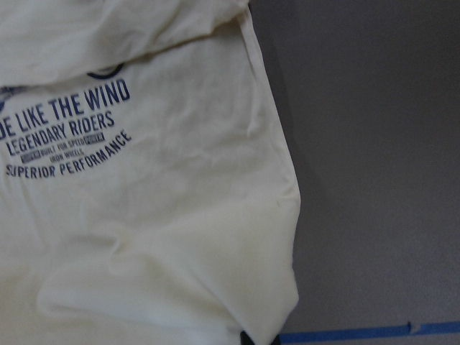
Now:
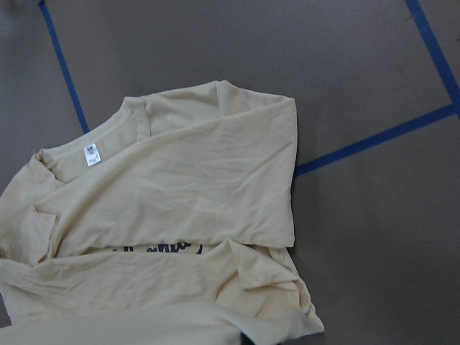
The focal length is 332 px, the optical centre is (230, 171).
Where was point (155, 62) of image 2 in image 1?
out of view
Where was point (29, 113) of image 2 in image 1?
out of view
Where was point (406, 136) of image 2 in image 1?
out of view
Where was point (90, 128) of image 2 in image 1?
out of view
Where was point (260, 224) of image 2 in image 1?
out of view
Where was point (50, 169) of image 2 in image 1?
out of view
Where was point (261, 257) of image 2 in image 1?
out of view
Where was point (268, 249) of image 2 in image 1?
out of view
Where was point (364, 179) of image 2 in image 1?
out of view
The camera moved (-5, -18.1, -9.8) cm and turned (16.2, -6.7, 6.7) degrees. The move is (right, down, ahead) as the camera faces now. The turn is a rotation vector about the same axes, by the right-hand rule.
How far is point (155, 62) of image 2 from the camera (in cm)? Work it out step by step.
Same point in image 1: out of view, so can't triangulate
Depth by eye ≈ 40.3 cm
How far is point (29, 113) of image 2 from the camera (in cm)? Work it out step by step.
Same point in image 1: out of view, so can't triangulate
Depth by eye ≈ 46.7 cm
